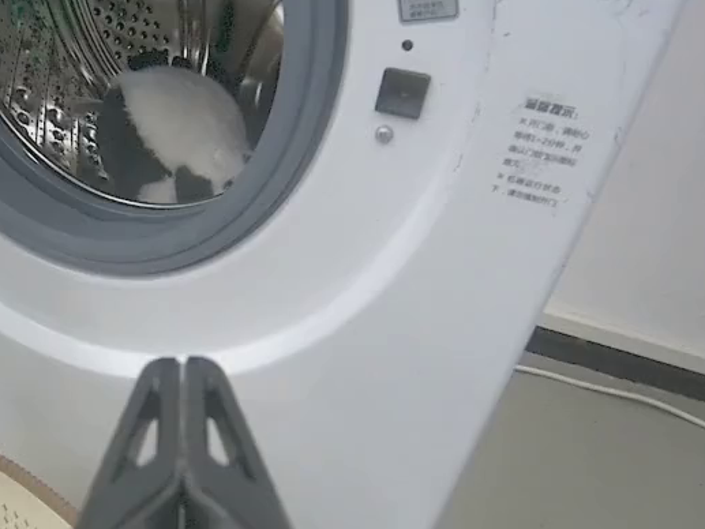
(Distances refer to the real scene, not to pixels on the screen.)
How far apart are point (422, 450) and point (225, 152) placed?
1.112ft

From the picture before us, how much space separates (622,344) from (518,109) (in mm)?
728

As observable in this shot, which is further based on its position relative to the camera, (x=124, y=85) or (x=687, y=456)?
(x=687, y=456)

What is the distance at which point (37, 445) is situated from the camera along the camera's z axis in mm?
560

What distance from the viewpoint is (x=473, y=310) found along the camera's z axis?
0.385 metres

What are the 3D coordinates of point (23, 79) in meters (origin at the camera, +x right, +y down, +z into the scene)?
(-0.297, -0.175, 0.584)

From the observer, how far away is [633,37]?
0.311m

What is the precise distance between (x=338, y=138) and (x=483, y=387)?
0.533 ft

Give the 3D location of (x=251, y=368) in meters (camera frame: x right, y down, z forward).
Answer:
(-0.066, 0.069, 0.444)

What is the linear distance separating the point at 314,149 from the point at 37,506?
13.86 inches

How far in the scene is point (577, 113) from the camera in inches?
12.92

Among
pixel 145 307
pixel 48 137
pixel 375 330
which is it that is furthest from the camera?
pixel 48 137

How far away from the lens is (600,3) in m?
0.307

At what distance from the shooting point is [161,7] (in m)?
0.742

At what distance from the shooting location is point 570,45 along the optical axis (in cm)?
31.6

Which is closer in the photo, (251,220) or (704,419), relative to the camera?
(251,220)

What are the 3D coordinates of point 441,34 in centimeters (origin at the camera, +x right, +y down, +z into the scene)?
(3.8, -10.5, 34.3)

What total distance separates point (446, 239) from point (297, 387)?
0.469 ft

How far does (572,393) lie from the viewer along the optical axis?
97.1 cm

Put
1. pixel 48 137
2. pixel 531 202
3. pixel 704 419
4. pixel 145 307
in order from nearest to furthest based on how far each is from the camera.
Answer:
pixel 531 202 < pixel 145 307 < pixel 48 137 < pixel 704 419

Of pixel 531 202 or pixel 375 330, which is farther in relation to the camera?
pixel 375 330

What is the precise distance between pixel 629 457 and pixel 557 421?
86 mm

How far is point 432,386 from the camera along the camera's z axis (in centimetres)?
41.5
